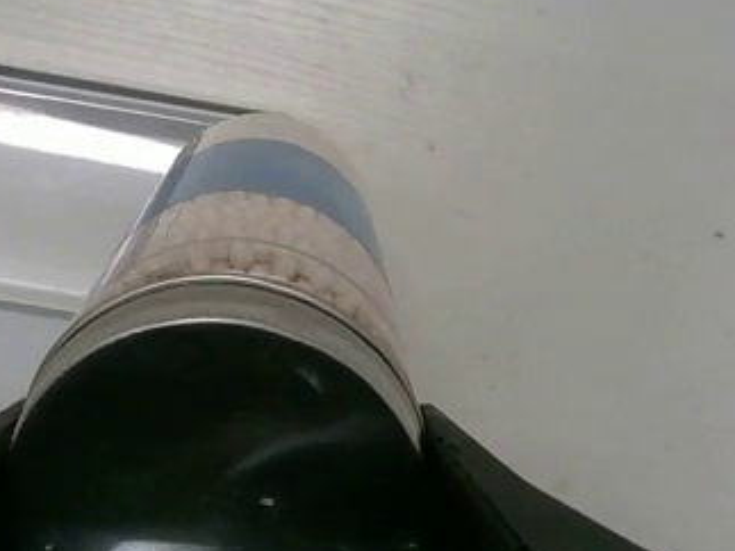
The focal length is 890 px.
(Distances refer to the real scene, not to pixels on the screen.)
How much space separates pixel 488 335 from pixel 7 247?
202 mm

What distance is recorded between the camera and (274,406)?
0.115 meters

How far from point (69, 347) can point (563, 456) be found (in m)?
0.312

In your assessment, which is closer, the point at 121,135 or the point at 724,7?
the point at 121,135

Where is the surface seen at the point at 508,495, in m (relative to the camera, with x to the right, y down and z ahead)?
(0.016, 0.025, 0.104)

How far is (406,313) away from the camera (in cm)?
37.9

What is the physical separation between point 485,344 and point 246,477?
0.277m

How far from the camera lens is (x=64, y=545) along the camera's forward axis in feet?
0.380

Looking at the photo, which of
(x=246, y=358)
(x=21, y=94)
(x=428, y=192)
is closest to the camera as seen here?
(x=246, y=358)

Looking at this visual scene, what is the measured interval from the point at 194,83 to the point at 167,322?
0.862ft

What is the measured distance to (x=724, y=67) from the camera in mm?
386

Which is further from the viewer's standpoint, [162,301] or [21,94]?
[21,94]

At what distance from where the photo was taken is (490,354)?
1.265ft

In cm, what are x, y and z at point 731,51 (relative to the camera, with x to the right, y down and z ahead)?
(14.7, -9.1, 38.6)

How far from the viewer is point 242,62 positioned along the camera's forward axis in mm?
359

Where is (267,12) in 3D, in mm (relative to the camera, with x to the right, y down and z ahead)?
(-41, -105, 359)

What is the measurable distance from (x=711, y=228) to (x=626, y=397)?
7.9 cm

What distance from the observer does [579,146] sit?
1.252ft

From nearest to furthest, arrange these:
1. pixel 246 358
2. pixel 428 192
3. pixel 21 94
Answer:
pixel 246 358 < pixel 21 94 < pixel 428 192

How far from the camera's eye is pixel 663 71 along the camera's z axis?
38.3cm

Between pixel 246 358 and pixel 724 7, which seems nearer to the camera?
pixel 246 358

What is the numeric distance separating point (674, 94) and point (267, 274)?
30.0 centimetres

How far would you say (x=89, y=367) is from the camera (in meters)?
0.112
